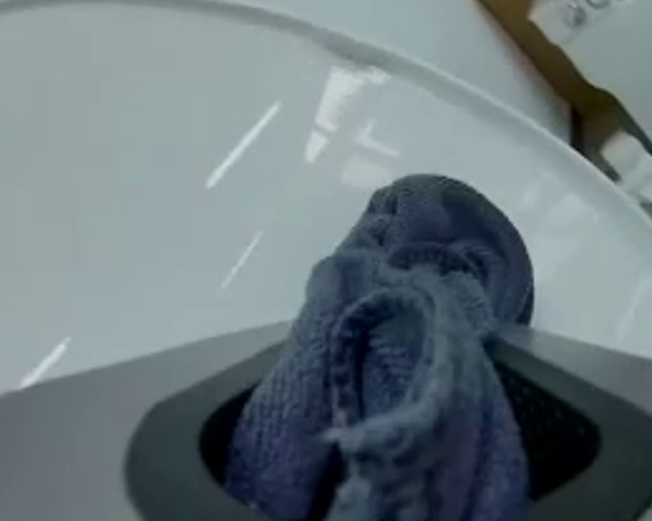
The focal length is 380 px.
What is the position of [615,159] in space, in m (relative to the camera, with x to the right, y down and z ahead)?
(0.716, -0.211, 0.754)

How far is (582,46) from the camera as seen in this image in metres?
0.586

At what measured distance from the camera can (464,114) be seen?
166mm

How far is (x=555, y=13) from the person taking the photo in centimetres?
56.2

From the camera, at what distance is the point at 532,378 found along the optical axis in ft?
0.259

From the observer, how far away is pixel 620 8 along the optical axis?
1.564ft

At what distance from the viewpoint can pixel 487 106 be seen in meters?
0.164

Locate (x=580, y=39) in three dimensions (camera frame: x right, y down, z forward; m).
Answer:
(0.523, -0.432, 0.575)

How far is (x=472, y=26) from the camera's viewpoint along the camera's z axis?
0.834m

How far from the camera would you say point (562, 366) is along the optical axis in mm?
79

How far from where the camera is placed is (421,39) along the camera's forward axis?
26.97 inches

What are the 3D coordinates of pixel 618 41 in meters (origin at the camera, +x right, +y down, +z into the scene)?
(0.590, -0.411, 0.534)
